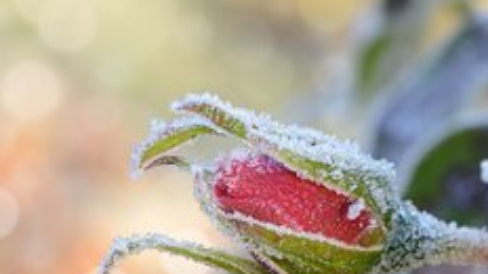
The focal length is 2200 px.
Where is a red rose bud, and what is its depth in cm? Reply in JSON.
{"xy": [291, 201], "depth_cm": 24.4}
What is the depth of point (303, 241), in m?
0.244
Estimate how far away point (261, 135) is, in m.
0.238
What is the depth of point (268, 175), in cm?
24.4
